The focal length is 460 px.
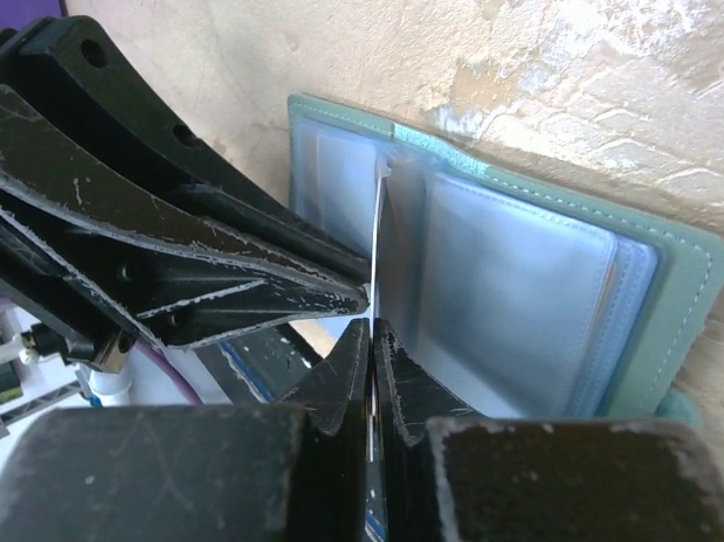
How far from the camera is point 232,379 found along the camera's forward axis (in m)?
0.33

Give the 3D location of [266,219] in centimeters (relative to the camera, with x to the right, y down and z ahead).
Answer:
(-3.2, -1.7, 15.5)

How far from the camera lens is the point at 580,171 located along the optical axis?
4.49 inches

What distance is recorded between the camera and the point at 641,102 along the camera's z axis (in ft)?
0.33

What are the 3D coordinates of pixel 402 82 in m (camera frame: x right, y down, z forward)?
(0.013, -0.061, 0.148)

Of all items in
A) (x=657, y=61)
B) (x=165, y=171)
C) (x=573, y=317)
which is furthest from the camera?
(x=165, y=171)

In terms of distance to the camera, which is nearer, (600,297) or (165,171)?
(600,297)

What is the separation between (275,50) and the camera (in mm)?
193

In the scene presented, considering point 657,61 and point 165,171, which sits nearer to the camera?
point 657,61

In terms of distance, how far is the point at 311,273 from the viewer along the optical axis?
15.3cm

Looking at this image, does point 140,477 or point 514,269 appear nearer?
point 140,477

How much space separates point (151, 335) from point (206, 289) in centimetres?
3.1

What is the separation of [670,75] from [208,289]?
14.1 cm

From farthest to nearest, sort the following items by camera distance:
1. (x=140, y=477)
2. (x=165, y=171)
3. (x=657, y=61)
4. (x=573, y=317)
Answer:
(x=165, y=171)
(x=573, y=317)
(x=657, y=61)
(x=140, y=477)

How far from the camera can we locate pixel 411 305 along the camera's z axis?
17.2cm

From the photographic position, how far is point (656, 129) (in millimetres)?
99

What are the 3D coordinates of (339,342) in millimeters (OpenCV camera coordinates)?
(-6, 18, 118)

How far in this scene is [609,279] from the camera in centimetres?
10.9

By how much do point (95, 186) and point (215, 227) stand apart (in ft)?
0.11

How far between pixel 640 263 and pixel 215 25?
213 millimetres

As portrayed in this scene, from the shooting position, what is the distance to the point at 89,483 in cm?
3.1

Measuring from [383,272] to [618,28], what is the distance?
10.7 cm

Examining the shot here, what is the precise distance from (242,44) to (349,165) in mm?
87
